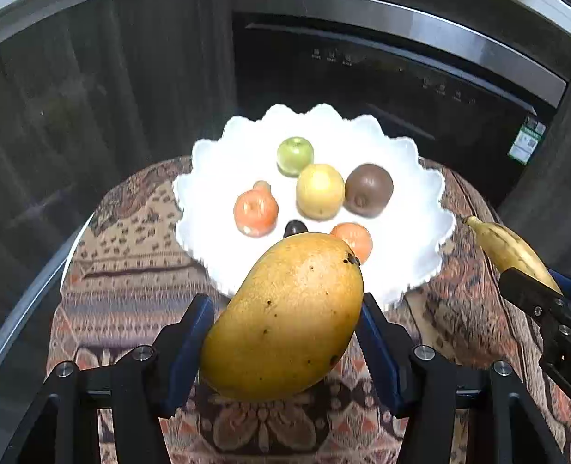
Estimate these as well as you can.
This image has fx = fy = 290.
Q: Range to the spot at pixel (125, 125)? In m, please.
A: 0.381 m
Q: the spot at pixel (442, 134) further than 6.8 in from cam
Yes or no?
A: Yes
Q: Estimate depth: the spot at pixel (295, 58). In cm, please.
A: 43.9 cm
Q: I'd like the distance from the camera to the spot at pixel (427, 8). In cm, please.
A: 27.5 cm
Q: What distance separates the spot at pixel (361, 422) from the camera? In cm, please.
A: 19.7 cm
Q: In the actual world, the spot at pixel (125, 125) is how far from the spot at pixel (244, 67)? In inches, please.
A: 10.3 in
